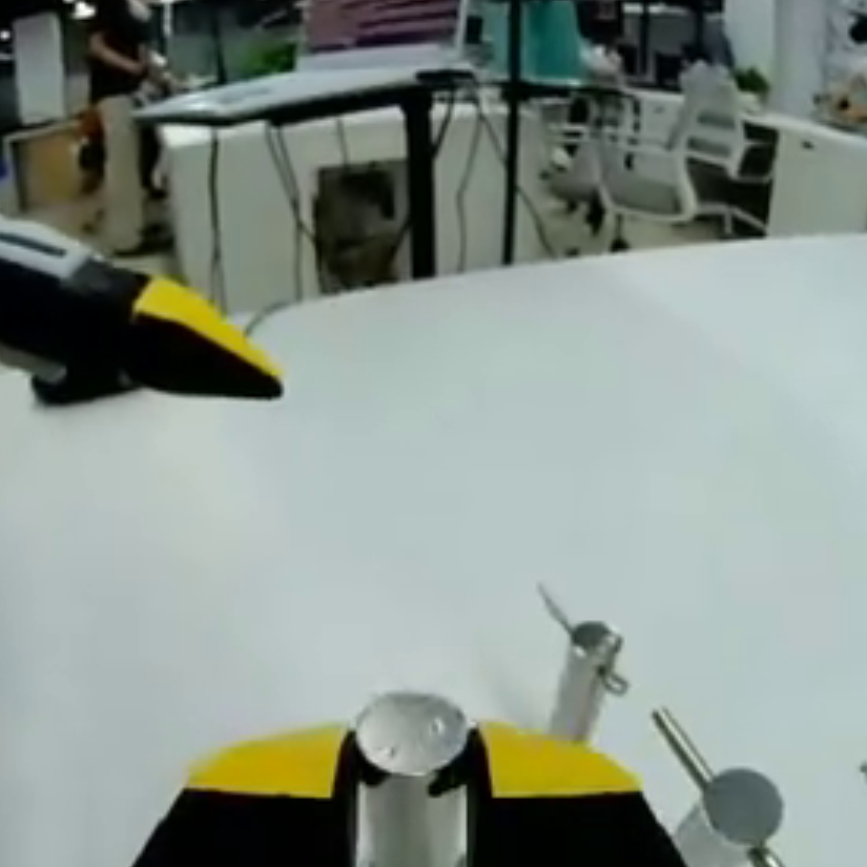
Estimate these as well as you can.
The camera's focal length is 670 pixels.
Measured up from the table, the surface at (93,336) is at 125 millimetres.
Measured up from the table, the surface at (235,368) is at 111 millimetres.
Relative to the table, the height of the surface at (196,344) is 119 millimetres.
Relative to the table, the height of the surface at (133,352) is 119 millimetres.
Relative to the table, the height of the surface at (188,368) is 113 millimetres.
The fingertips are 70 millimetres off the table.
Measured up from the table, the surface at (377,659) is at 0 millimetres.
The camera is 189 millimetres above the table.
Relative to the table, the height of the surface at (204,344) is 119 millimetres.
